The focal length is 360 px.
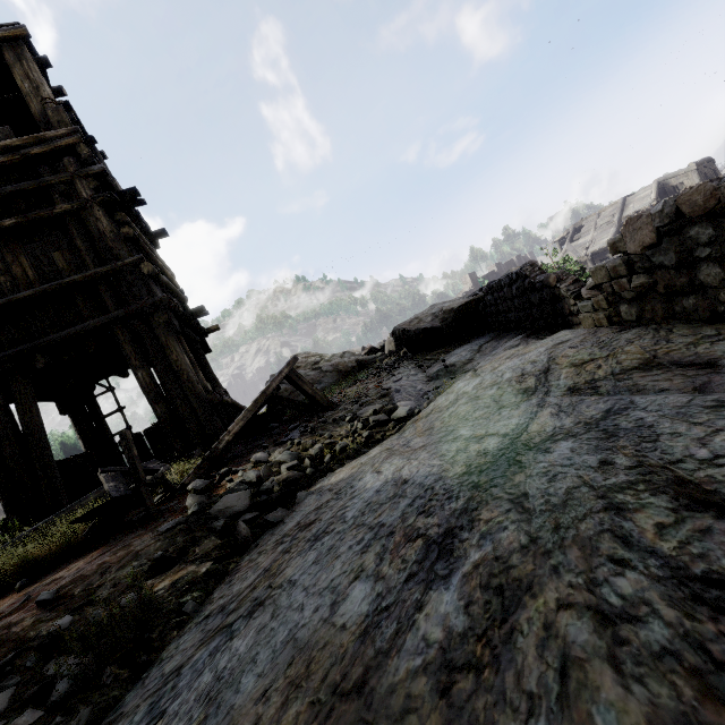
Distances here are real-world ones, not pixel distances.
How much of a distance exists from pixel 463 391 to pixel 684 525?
8.13 feet

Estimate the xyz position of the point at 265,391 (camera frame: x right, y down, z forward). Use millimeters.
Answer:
(-1195, 356, 4473)

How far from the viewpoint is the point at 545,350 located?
2.84m

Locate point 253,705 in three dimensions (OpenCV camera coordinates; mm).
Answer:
(-268, 841, 890)

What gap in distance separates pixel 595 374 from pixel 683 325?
1.90ft

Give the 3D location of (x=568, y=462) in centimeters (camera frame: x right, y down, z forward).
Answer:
(69, 34, 121)

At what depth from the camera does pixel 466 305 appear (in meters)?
7.00

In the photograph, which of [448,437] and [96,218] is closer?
[448,437]

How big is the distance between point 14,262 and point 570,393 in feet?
28.6

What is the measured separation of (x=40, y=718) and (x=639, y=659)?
1.84 meters

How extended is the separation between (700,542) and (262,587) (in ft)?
4.88

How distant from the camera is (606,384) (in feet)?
6.25

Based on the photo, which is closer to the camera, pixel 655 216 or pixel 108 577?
pixel 655 216

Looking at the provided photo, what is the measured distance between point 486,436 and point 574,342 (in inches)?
52.7

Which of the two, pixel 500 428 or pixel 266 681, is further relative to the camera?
pixel 500 428

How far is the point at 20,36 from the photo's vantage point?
22.9ft

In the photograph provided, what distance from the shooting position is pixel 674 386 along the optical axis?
5.16 ft

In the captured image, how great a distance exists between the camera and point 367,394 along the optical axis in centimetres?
512

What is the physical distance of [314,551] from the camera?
62.1 inches

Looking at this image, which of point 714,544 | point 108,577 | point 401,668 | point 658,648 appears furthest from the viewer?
point 108,577

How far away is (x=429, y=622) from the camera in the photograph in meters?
0.82

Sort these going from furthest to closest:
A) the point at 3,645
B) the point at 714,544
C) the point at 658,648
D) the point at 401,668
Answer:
the point at 3,645 > the point at 401,668 > the point at 714,544 > the point at 658,648

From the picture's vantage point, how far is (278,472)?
10.1 feet
